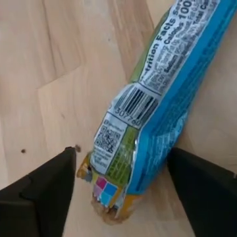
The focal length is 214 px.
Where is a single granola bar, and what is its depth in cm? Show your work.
Location: (155, 112)
Opposite edges: (126, 85), (186, 117)
Size in pixels = √((186 − 126)² + (117 − 85)²) = 68 px
Real size ≈ 3.0 cm
Distance from the camera = focal length × real size ÷ size in pixels = 214 × 3.0 ÷ 68 = 9.4 cm
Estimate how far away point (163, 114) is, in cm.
8.7
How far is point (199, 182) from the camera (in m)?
0.08
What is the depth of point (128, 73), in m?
0.11
